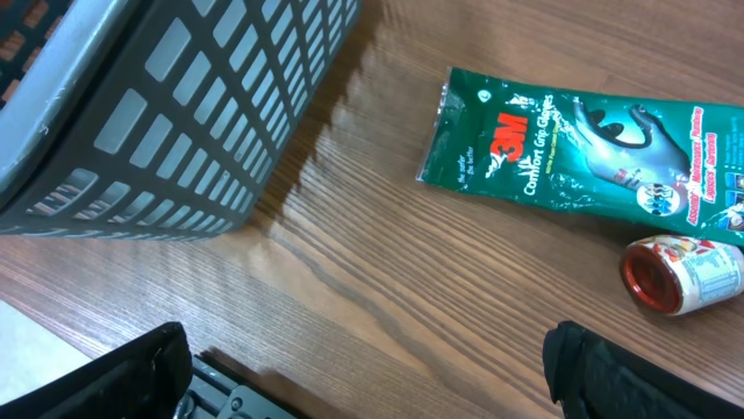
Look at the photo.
Operator: Would a leftward move of the gripper carry it toward the small jar?
Robot: No
Operator: Please say which way the green packet must be moved horizontally for it to be centred in this photo.
Robot: left
Operator: Moving the small jar horizontally to reach the grey slatted basket at pixel (143,163): right or left?
Robot: left
Operator: If the gripper picked up the grey slatted basket at pixel (143,163), would it bring it closer to the camera or farther from the camera to place it at the small jar?
Robot: farther
Operator: In comparison to the grey slatted basket at pixel (143,163), how is the green packet placed relative to the camera: farther or closer?
Robot: farther
Operator: Does the small jar need to move down or up in the image so that it reaches the green packet?
Robot: up
